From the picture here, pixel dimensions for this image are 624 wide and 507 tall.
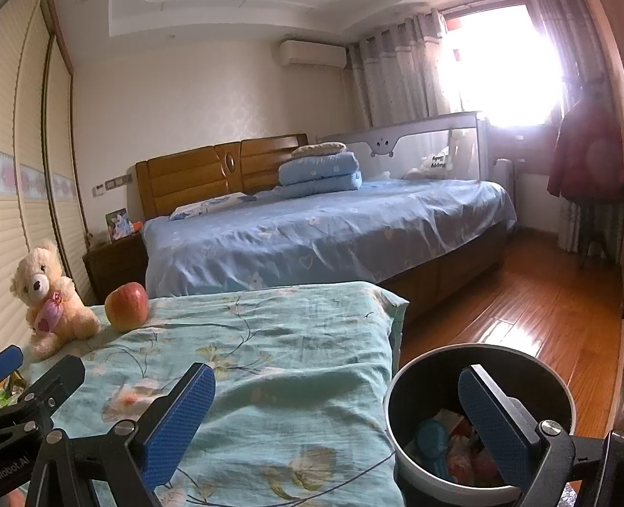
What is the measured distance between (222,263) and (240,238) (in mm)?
97

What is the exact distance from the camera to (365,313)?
38.4cm

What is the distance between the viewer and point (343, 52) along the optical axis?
2.896 m

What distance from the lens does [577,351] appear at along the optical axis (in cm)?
71.0

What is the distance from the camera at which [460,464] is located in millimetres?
223

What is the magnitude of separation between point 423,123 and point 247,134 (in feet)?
5.519

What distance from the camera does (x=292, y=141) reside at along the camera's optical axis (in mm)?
2912

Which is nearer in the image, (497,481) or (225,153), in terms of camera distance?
(497,481)

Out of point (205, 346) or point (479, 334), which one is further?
point (479, 334)

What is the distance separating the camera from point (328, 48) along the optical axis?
9.160 feet

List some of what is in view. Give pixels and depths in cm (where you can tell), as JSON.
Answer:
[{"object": "round bin", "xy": [417, 398], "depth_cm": 29.6}, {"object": "wrapper", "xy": [4, 390]}]

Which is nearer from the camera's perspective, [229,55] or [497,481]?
[497,481]

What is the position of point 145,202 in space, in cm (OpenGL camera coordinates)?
(-141.7, 46.3, -219.3)

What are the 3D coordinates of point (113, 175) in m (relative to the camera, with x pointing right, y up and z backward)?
(-1.726, 0.710, -2.067)

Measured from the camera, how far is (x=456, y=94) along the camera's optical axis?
214.4 centimetres

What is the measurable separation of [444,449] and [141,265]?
2.259m

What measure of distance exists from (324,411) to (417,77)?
3.010m

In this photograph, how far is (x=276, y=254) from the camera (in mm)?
714
